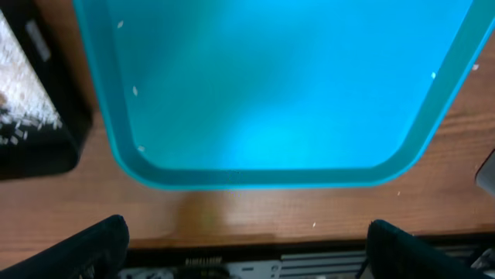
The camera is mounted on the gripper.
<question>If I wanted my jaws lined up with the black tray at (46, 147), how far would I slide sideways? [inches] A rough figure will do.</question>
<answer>7 inches to the left</answer>
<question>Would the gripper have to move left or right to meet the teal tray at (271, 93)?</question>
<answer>Right</answer>
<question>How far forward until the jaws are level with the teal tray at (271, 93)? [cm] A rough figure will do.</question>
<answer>14 centimeters</answer>
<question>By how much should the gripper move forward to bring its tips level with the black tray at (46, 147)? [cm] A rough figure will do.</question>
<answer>12 centimeters</answer>
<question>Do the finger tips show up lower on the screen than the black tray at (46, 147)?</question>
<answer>Yes</answer>
